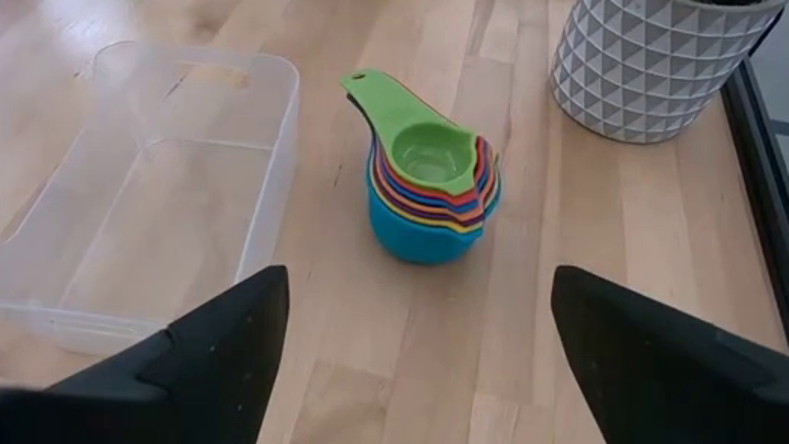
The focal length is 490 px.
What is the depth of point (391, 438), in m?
0.264
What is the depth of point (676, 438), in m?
0.068
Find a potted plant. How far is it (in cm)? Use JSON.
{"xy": [670, 37], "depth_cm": 33.0}
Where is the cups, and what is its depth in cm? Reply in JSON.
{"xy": [429, 189], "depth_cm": 28.5}
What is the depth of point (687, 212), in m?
0.371
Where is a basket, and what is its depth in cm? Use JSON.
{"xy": [136, 195], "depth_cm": 35.6}
